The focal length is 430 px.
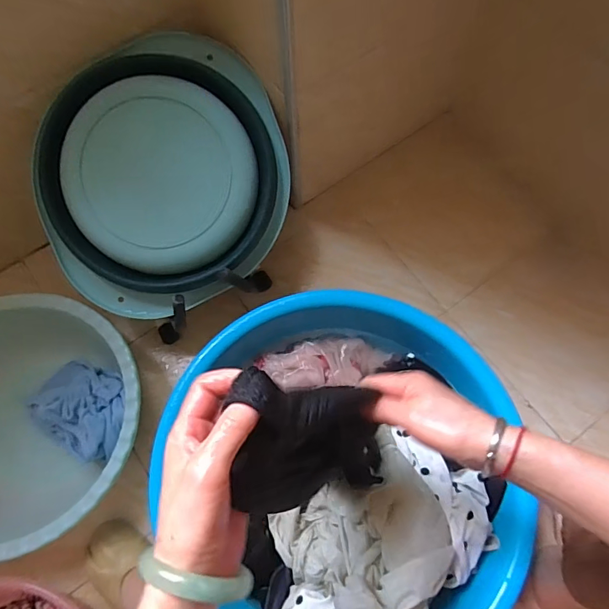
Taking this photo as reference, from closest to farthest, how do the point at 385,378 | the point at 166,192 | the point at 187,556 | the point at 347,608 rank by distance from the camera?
the point at 187,556 → the point at 385,378 → the point at 347,608 → the point at 166,192

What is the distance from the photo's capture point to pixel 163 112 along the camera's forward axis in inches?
24.47

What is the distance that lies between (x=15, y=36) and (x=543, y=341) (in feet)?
3.09

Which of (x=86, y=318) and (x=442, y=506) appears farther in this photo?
(x=86, y=318)

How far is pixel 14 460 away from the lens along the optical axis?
72.9 centimetres

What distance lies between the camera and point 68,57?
0.63m

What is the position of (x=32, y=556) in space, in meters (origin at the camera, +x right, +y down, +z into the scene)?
(-0.438, 0.405, 0.689)

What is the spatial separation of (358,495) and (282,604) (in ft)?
0.55

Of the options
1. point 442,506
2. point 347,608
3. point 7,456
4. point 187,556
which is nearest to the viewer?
point 187,556

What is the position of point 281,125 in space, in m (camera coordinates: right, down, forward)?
(-0.036, -0.277, 0.676)

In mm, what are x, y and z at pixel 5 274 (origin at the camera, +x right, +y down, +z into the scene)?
(-586, -59, 847)

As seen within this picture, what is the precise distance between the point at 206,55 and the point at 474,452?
662mm

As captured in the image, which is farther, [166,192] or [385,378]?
[166,192]

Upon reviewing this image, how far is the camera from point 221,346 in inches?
24.93

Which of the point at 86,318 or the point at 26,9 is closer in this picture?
the point at 26,9

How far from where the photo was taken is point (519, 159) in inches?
35.48

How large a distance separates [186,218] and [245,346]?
214mm

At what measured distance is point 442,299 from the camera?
81.5cm

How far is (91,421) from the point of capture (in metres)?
0.67

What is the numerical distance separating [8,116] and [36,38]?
0.12m

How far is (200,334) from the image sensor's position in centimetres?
82.1

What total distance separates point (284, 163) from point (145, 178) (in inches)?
8.13

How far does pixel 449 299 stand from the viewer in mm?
814
